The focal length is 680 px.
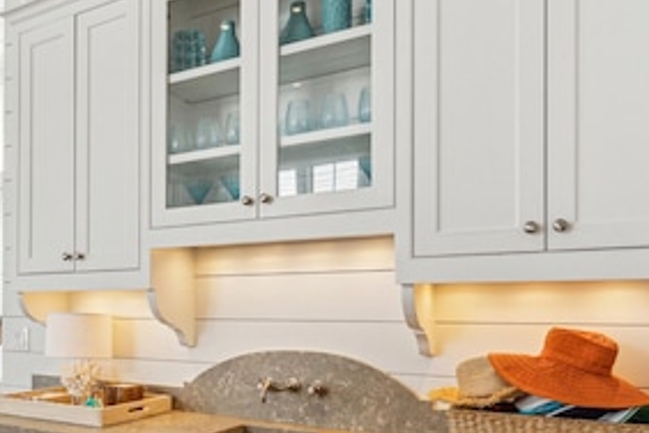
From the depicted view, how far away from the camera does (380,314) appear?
2.30 metres

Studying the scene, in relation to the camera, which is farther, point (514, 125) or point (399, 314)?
point (399, 314)

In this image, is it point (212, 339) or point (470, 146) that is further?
point (212, 339)

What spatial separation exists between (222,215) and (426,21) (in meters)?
0.79

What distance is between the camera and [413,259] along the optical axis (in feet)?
6.39

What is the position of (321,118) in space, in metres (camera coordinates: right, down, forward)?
(-0.03, -0.29, 2.15)

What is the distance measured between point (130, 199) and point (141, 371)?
0.75 meters

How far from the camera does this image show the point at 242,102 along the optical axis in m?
2.21

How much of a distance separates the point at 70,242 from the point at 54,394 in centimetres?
60

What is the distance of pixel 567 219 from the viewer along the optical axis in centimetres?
183

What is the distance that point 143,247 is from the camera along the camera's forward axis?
230cm

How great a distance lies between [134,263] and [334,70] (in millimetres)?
908

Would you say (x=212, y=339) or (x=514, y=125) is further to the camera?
(x=212, y=339)

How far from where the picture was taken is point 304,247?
7.93ft

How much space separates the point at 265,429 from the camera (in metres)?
2.29

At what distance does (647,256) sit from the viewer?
1.76 metres

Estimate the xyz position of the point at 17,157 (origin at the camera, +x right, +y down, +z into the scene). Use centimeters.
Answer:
(-124, -25, 260)

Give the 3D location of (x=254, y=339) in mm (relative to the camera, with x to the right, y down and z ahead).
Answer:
(-259, 450, 2464)

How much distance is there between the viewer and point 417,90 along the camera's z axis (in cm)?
200

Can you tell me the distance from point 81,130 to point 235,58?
657 millimetres

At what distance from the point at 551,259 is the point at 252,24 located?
1.13 meters
